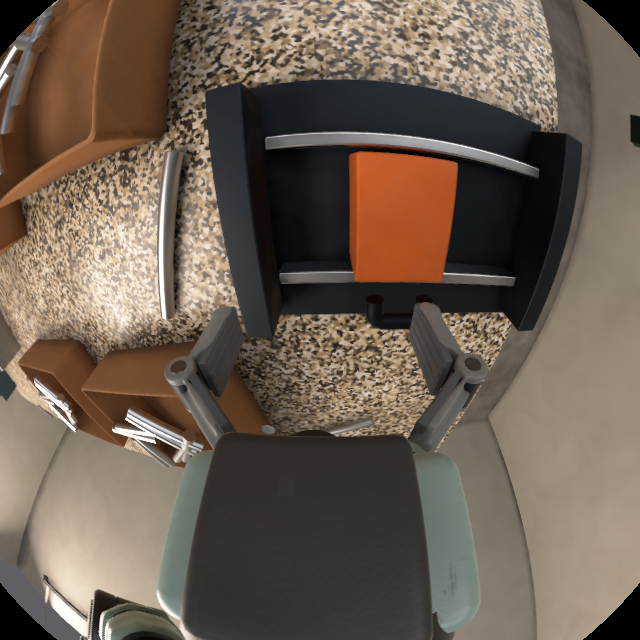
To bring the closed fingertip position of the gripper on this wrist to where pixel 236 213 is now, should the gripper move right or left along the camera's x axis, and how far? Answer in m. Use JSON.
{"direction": "left", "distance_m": 0.053}

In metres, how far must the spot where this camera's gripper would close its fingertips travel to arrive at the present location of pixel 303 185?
0.104

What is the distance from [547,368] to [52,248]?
2292 mm

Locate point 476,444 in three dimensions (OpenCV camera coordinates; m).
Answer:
(1.425, 1.133, 1.765)

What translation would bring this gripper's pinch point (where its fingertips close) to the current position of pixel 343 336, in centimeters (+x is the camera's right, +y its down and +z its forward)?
(2.3, 1.8, 14.1)

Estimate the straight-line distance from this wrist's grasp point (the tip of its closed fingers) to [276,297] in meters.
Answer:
0.078

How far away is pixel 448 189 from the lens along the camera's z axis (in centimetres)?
11.7

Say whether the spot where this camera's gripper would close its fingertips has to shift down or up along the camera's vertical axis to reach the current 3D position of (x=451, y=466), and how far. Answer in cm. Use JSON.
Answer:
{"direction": "down", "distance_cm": 3.4}

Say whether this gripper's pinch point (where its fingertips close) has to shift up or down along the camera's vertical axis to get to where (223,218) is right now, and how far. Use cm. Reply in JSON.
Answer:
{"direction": "up", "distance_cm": 6.3}

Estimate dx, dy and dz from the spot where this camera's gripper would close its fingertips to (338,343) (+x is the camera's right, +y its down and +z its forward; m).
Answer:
(0.018, 0.026, 0.147)

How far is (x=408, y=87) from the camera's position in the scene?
0.373 feet

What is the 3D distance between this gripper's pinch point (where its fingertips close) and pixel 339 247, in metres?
0.083

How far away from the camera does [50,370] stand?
23.8cm

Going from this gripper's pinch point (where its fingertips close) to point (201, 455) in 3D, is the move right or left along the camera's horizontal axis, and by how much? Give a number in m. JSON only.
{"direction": "left", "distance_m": 0.033}

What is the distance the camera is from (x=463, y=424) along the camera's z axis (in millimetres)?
1960

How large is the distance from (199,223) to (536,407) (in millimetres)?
2172

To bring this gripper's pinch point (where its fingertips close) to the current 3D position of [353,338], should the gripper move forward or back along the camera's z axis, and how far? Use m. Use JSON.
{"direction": "forward", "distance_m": 0.142}

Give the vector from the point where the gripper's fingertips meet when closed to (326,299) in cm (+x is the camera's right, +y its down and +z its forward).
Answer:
(0.3, -1.9, 8.6)

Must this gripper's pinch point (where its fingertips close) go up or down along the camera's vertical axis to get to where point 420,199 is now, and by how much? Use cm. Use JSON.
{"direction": "up", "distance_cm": 6.9}

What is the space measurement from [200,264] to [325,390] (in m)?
0.227
